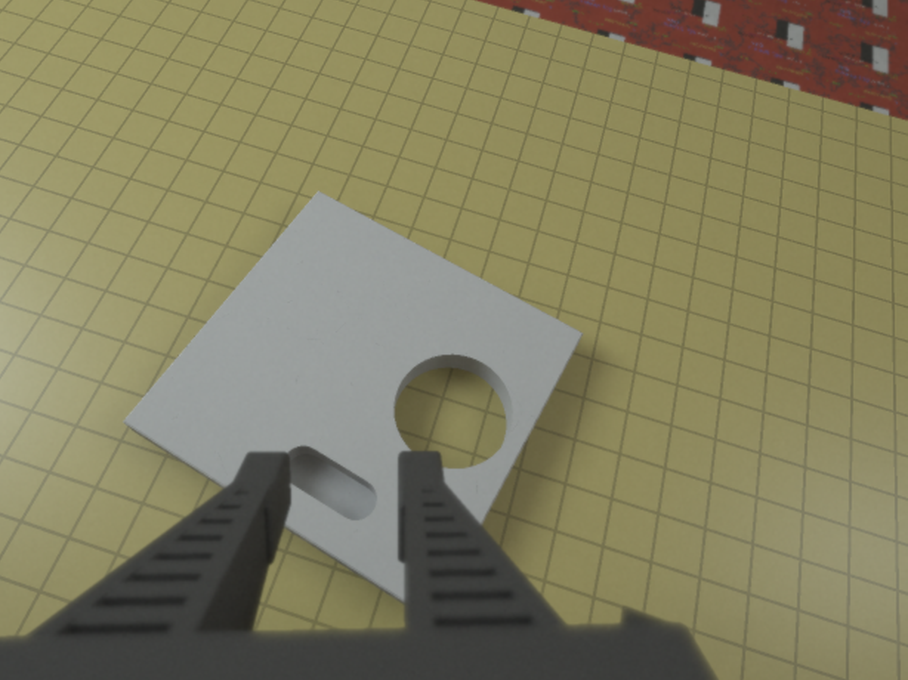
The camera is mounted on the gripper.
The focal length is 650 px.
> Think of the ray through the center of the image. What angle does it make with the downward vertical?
25°
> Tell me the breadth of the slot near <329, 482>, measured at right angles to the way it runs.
11 mm
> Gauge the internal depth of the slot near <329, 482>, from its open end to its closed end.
9 mm
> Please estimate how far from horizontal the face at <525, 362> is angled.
0°
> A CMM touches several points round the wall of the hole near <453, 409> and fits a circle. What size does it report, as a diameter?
36 mm
